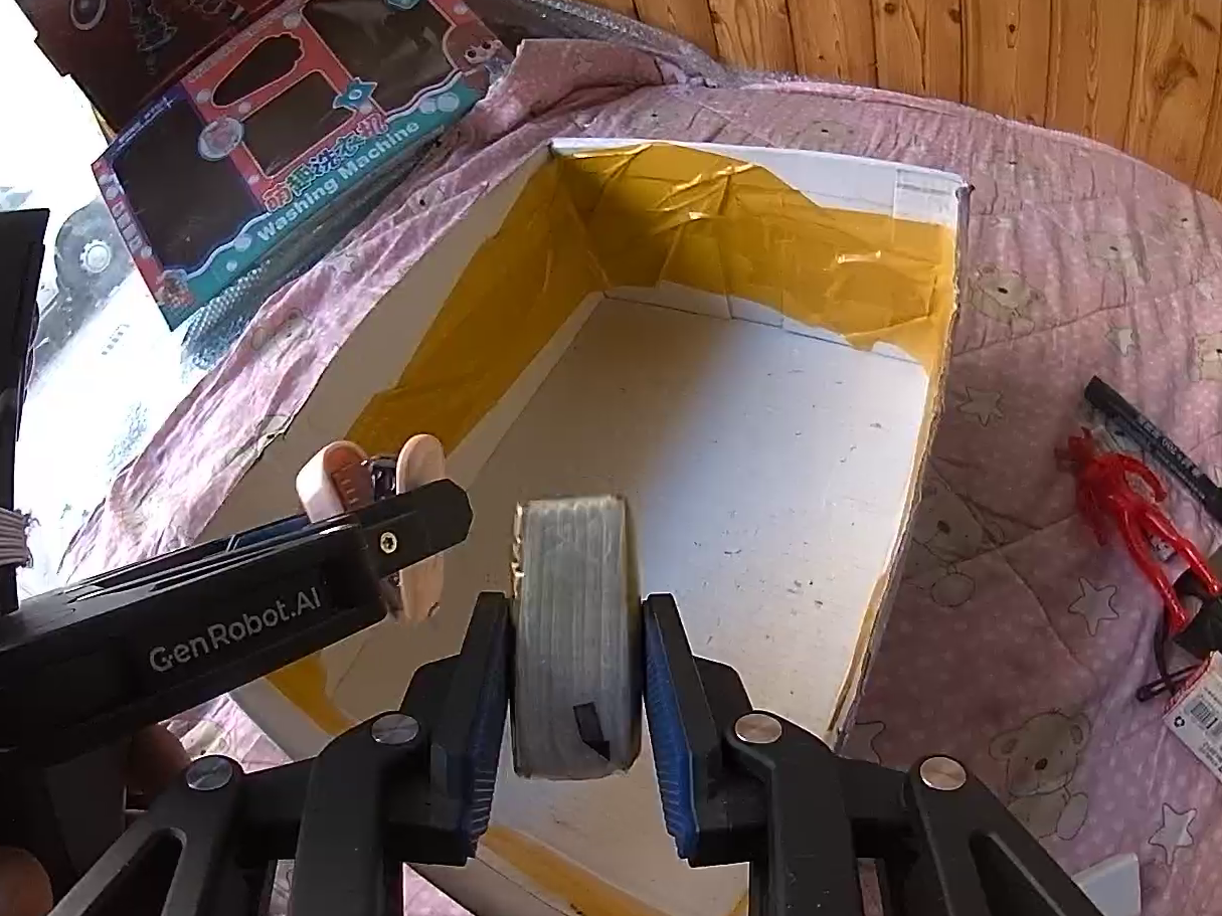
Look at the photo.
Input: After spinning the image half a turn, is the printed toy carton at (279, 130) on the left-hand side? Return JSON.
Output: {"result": "no"}
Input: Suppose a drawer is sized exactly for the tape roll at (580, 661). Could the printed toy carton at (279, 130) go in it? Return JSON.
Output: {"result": "no"}
